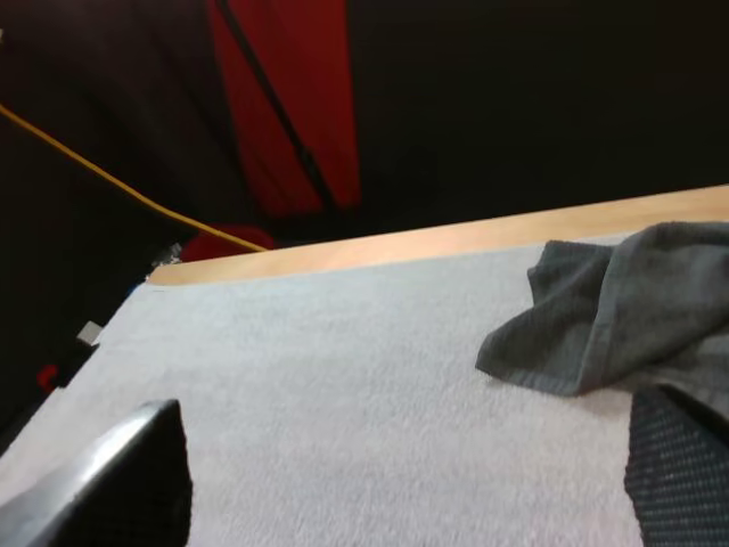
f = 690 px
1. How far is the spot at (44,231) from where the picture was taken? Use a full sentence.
The spot at (44,231) sits 115.3 cm from the camera.
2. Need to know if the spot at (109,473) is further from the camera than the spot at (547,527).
no
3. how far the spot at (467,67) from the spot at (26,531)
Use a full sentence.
A straight line from the spot at (467,67) to the spot at (26,531) would be 118.4 cm long.
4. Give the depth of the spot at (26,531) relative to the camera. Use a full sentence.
The distance from the camera to the spot at (26,531) is 7.0 cm.
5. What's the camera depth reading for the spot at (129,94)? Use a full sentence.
The camera is separated from the spot at (129,94) by 132.7 cm.
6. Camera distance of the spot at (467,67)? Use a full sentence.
The estimated depth of the spot at (467,67) from the camera is 117.2 cm.
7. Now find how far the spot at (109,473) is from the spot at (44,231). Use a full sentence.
The straight-line distance between the spot at (44,231) and the spot at (109,473) is 119.1 cm.
